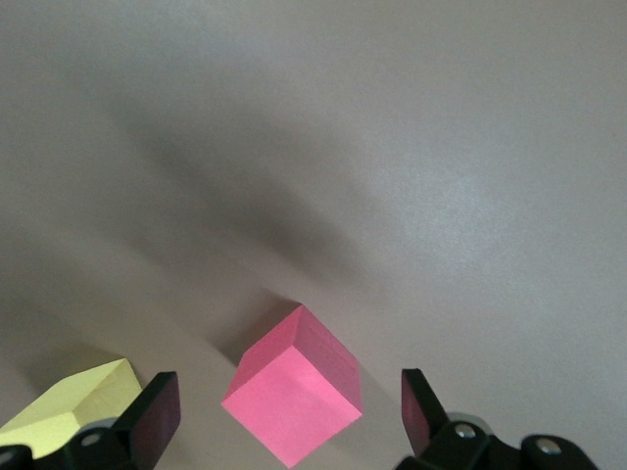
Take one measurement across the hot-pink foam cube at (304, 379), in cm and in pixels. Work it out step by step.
Actual size ≈ 8.1 cm
Endpoints: (252, 432), (340, 343)
Apparent size = √((340 - 252)² + (432 - 343)²) = 125 px
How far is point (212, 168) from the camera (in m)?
0.253
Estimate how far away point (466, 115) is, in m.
0.237
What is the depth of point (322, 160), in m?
0.248
